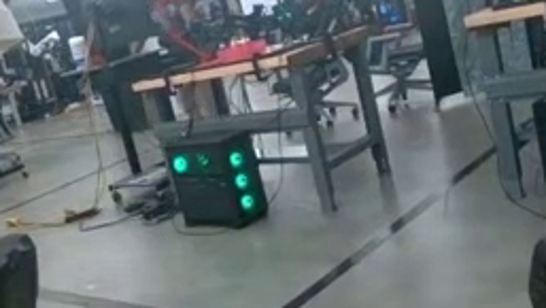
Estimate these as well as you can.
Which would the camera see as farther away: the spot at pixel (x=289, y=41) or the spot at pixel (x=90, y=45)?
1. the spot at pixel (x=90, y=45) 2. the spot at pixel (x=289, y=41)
1
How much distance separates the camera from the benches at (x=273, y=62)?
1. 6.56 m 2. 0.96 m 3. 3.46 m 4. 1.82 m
3
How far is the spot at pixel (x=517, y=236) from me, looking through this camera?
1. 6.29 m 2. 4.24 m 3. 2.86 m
3
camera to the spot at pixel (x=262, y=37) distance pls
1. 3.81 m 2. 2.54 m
1
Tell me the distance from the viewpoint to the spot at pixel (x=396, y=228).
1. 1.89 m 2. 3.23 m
2
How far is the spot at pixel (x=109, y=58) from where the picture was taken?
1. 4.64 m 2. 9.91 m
1
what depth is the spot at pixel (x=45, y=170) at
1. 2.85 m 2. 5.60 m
2
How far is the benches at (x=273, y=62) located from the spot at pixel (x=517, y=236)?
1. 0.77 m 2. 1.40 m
2
